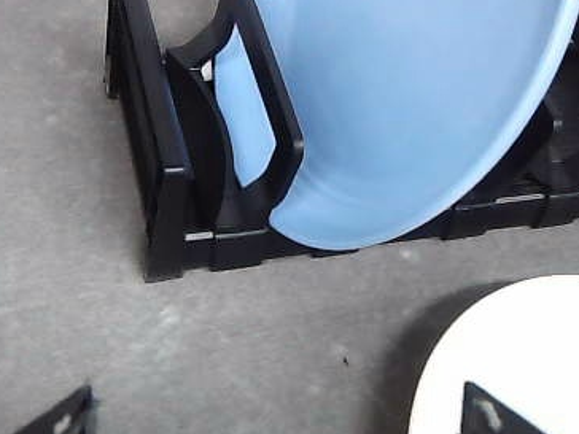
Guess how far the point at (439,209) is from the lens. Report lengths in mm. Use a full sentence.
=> The camera's distance to the point at (439,209) comes out to 254 millimeters.
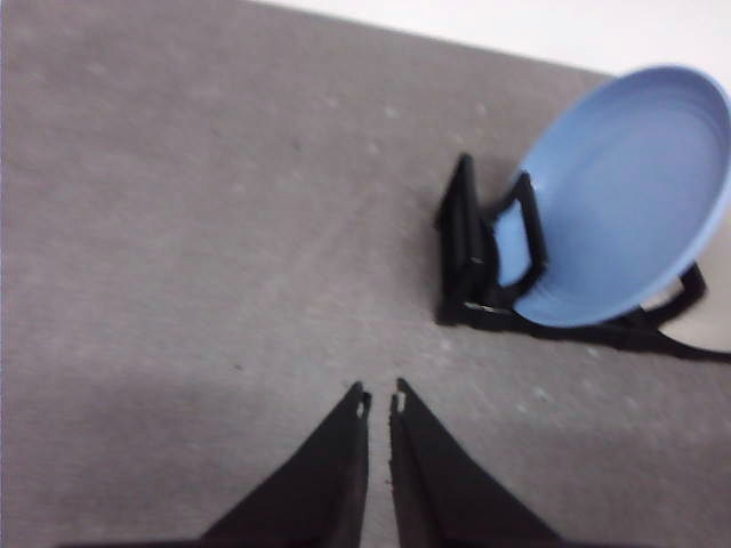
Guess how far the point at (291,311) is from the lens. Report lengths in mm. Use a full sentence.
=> The camera's distance to the point at (291,311) comes out to 389 millimeters.
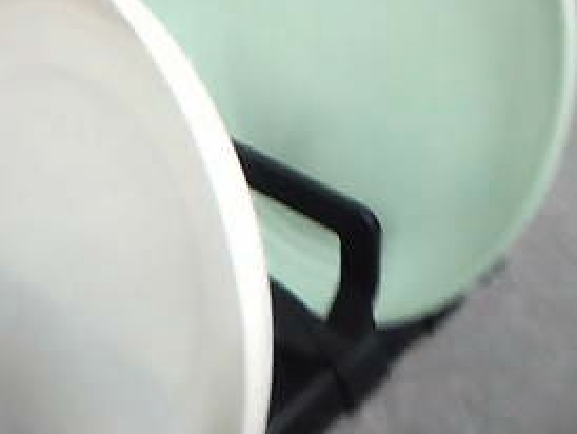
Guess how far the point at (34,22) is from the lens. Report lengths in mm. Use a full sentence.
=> The camera's distance to the point at (34,22) comes out to 294 millimeters.
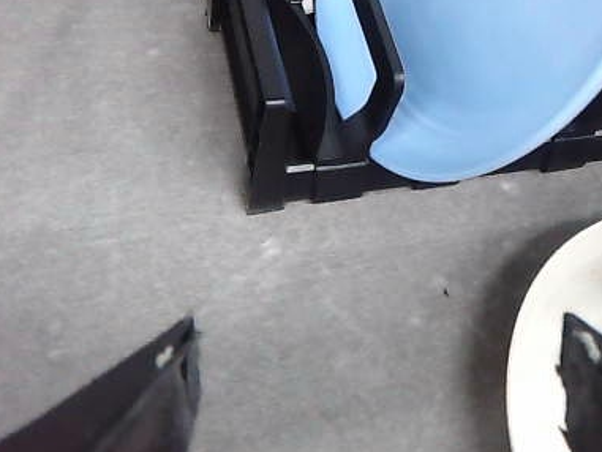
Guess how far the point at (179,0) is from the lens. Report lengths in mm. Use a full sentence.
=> The camera's distance to the point at (179,0) comes out to 380 millimeters.
